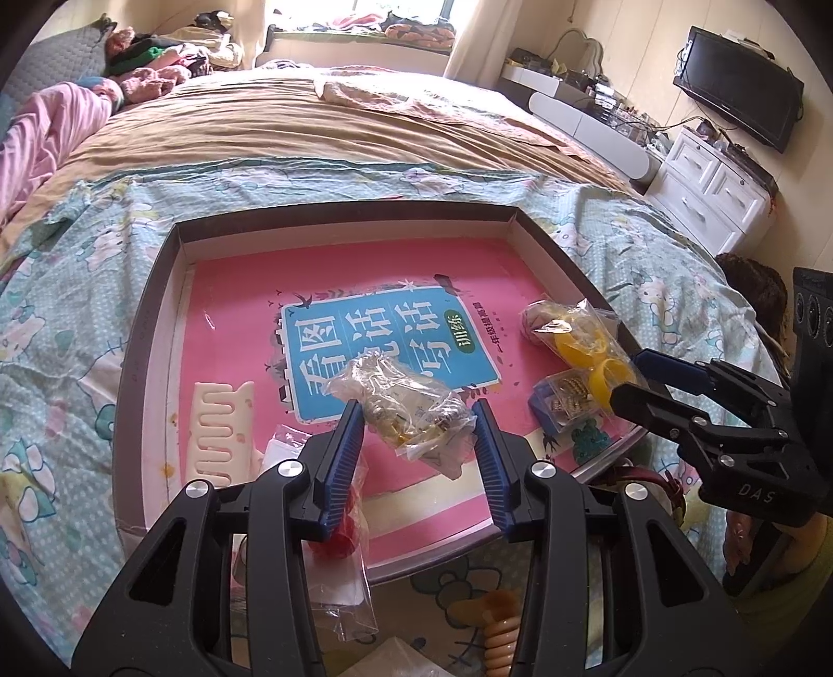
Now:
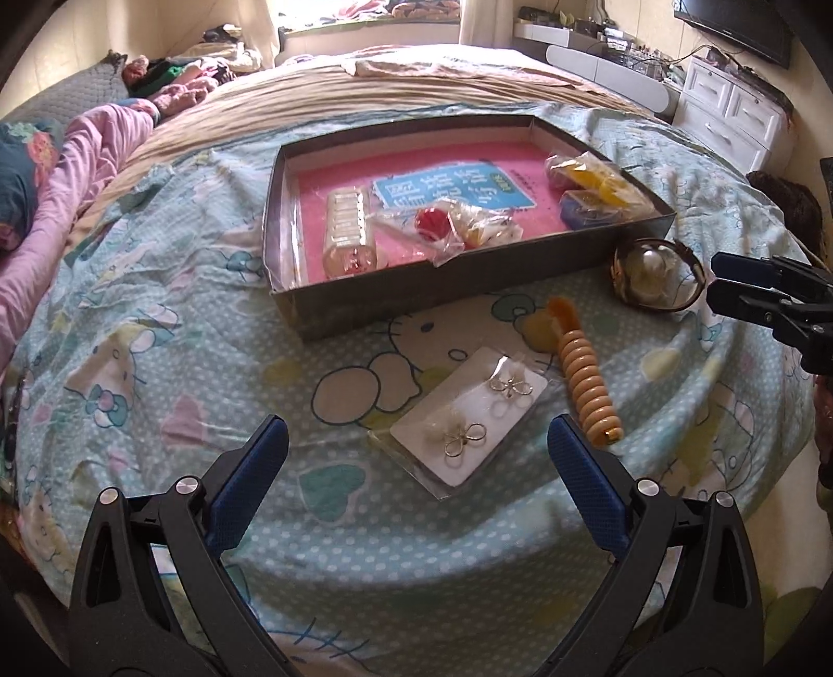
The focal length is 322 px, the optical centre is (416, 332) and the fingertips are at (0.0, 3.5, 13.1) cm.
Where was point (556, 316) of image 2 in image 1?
[490, 609]
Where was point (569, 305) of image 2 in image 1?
[510, 598]
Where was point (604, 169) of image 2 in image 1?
[601, 343]
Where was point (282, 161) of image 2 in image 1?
[174, 249]
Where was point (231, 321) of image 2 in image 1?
[107, 524]
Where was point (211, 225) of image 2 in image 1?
[87, 334]
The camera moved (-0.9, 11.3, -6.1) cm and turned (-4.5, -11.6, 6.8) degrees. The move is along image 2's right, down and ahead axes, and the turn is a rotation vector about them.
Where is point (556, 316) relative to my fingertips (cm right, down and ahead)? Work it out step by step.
Match in image 1: (490, 609)
Lens distortion: too large to triangulate
Estimated depth ~ 15.6 cm
Right of the camera ~ 7.3 cm
Down from the camera ~ -0.8 cm
Offset = (right, down, depth) - fingertips = (7.3, -0.8, 15.6) - (0.0, 3.5, 13.1) = (7.3, -4.3, 2.5) cm
Between the fingers? no
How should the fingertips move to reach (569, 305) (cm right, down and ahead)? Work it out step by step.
Match in image 1: (510, 598)
Lens distortion: too large to triangulate
Estimated depth ~ 15.5 cm
Right of the camera ~ 8.0 cm
Down from the camera ~ -1.4 cm
Offset = (right, down, depth) - fingertips = (8.0, -1.4, 15.5) - (0.0, 3.5, 13.1) = (8.0, -4.9, 2.4) cm
Between the fingers? no
